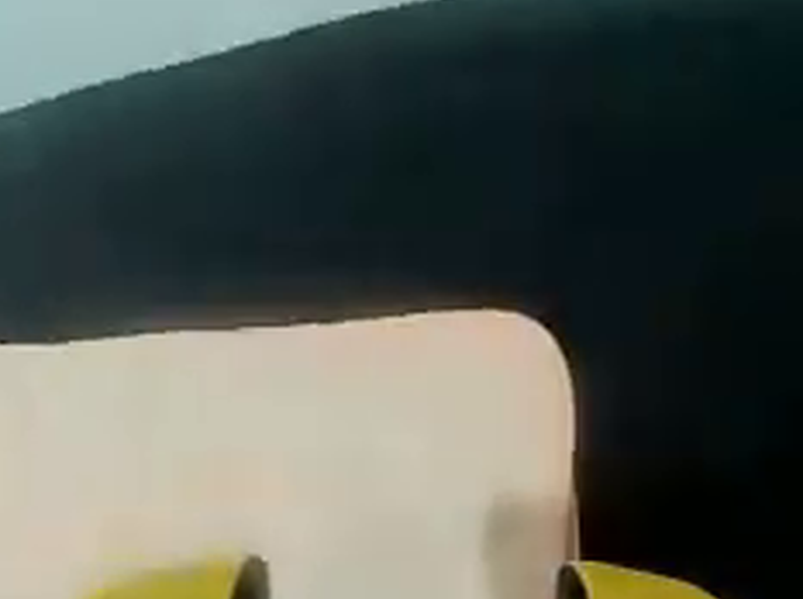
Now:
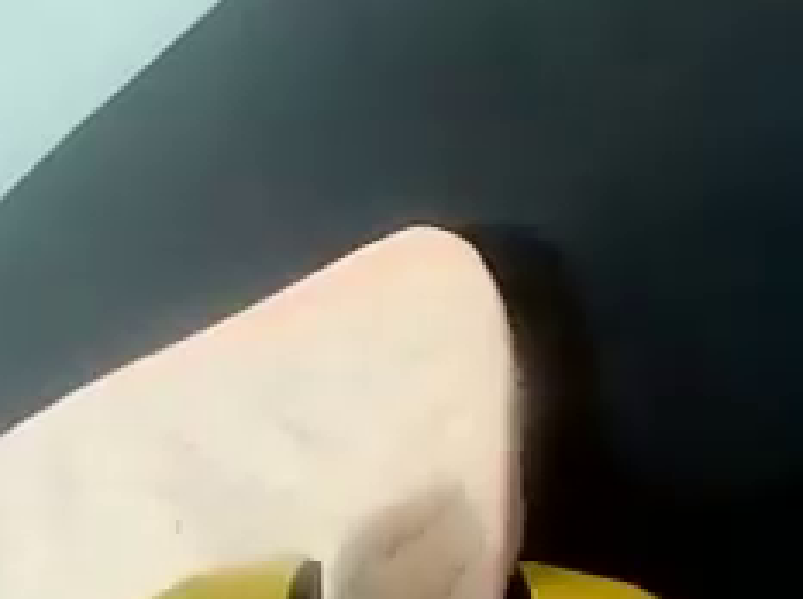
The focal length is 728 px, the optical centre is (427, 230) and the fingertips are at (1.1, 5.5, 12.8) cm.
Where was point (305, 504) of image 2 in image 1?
[458, 407]
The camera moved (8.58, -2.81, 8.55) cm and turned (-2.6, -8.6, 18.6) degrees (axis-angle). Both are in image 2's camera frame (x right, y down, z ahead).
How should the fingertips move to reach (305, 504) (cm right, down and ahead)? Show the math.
In image 1: (458, 407)
Lens distortion: large, but it has little effect on this depth
Corrected for the turn = (458, 407) rotated by (2.6, 8.6, -18.6) degrees = (617, 339)
Disparity in x = 617 - 305 = 312 px
Pixels from centre = 617 - 427 = 190 px
Depth = (focal length · move right - pixels from centre · move ahead) / disparity = (728 · 8.58 - 190 · 8.55) / 312 = (6246.24 - 1624.5) / 312 = 4621.74 / 312 = 14.8 cm
Right of the camera ≈ -2.7 cm
Down from the camera ≈ 5.9 cm
Offset = (right, down, depth) - fingertips = (-2.7, 5.9, 14.8) - (1.1, 5.5, 12.8) = (-3.8, 0.4, 2.0) cm
Between the fingers? no
